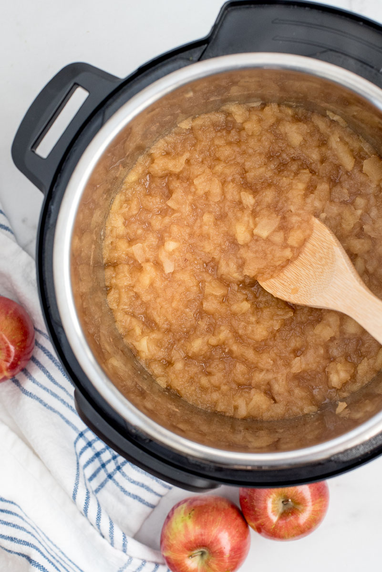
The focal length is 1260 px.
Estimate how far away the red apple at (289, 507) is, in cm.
87.3
